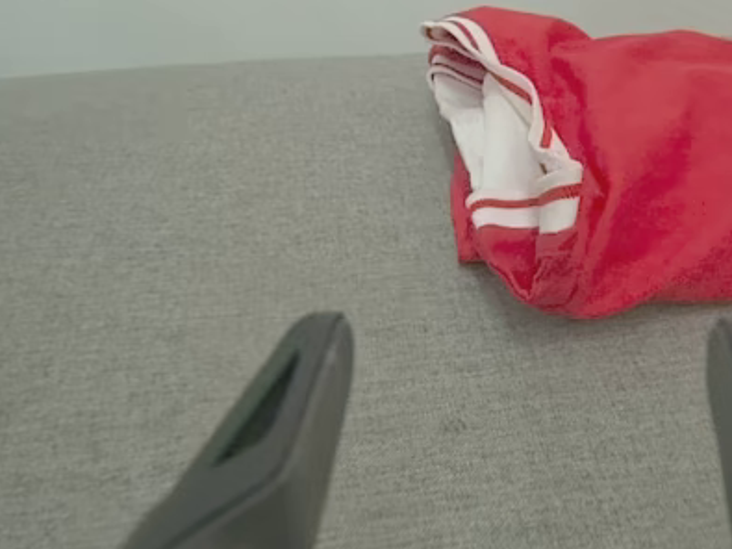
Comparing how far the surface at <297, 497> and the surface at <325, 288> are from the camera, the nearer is the surface at <297, 497>.
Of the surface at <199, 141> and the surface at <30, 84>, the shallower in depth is the surface at <199, 141>.
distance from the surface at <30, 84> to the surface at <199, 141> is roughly 11.9 cm
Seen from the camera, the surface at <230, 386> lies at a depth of 25.2 cm.
